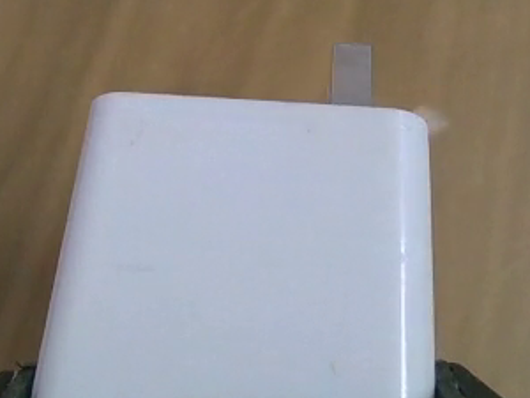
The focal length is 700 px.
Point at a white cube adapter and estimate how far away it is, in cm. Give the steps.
Location: (239, 342)
Edge pixels: (57, 275), (431, 310)
Size in pixels = sqrt((431 - 57)^2 + (310 - 275)^2) = 376 px
True size ≈ 4.6 cm
Distance from the camera = focal length * true size / size in pixels = 700 * 4.6 / 376 = 8.6 cm
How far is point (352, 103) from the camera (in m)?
0.101
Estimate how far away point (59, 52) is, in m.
0.161
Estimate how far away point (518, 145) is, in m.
0.151
